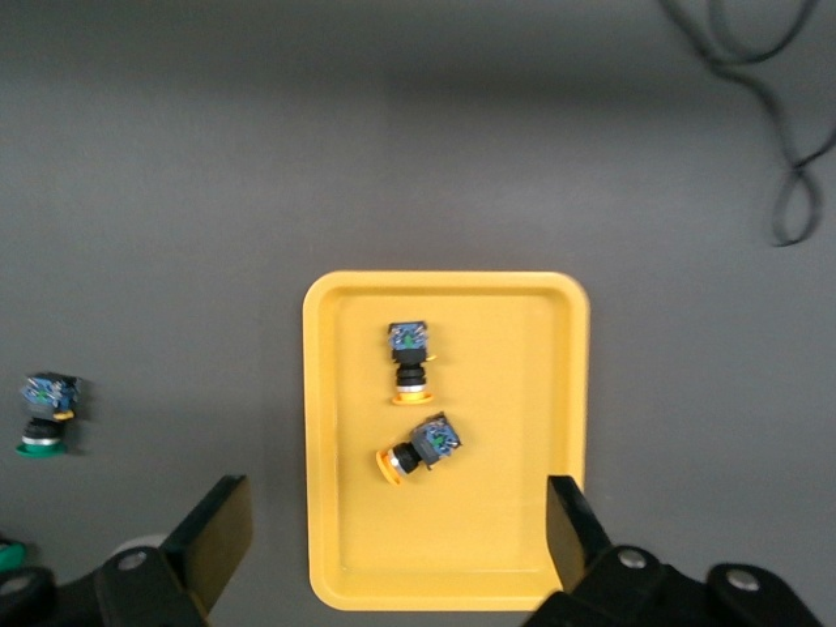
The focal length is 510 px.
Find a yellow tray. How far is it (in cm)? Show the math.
Pixel: (451, 538)
Edge pixels: (307, 440), (584, 440)
Size in pixels = 584 - 307 = 277 px
Real size ≈ 27.3 cm
Depth = focal length * real size / size in pixels = 510 * 27.3 / 277 = 50.3 cm
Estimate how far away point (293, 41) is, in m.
0.49
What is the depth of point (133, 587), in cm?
9.7
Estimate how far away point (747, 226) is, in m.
0.50
